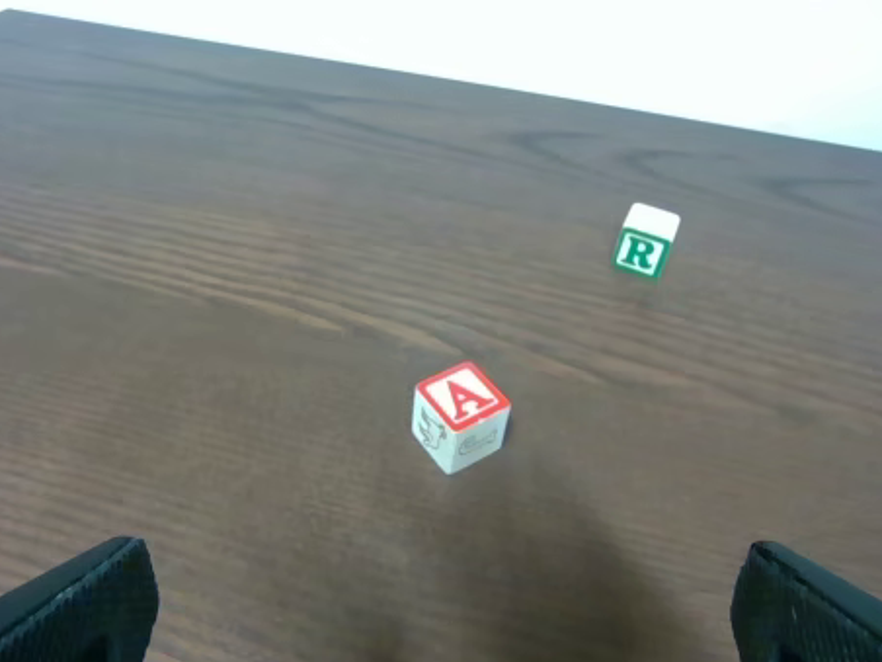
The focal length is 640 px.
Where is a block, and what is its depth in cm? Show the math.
Pixel: (463, 405)
Edges: (438, 374), (483, 458)
Span in pixels = √((483 - 438)² + (458 - 374)²) = 95 px
Actual span ≈ 4.2 cm
Distance from the camera = focal length · actual span / span in pixels = 640 · 4.2 / 95 = 28.3 cm
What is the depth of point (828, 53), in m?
0.53
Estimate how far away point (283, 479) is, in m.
0.26
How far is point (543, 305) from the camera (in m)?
0.36
